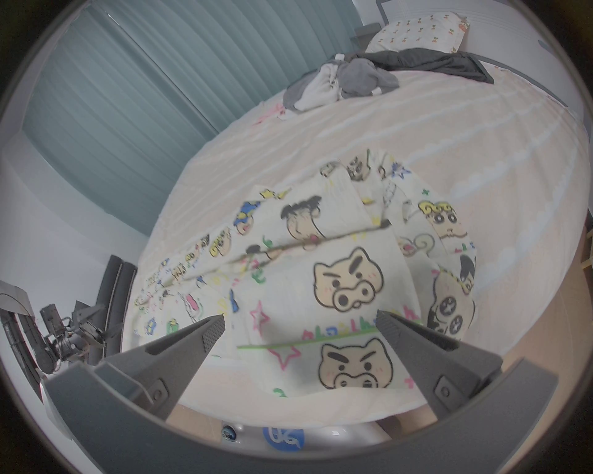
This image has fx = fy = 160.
Quick sanity check: the spot at pixel (439, 191) more than 5 centimeters out from the camera? True or false?
true
Tell me if the spot at pixel (154, 205) is farther away than the spot at pixel (335, 199). True or false?
true
In terms of distance from the camera, does the spot at pixel (159, 224) exceed the spot at pixel (369, 171)? True or false?
true
Camera distance of the spot at pixel (321, 99) in centimetres? Number only.
33.8
